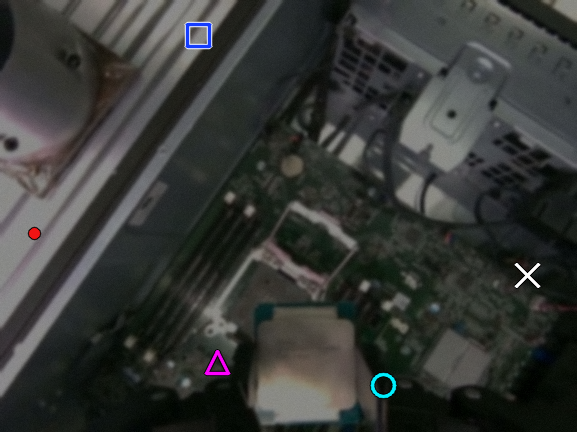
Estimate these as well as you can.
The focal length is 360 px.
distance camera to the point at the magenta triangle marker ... 31 cm
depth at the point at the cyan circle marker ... 11 cm
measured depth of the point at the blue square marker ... 35 cm
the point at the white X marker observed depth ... 30 cm
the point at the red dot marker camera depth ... 34 cm
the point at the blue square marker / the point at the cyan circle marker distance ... 36 cm
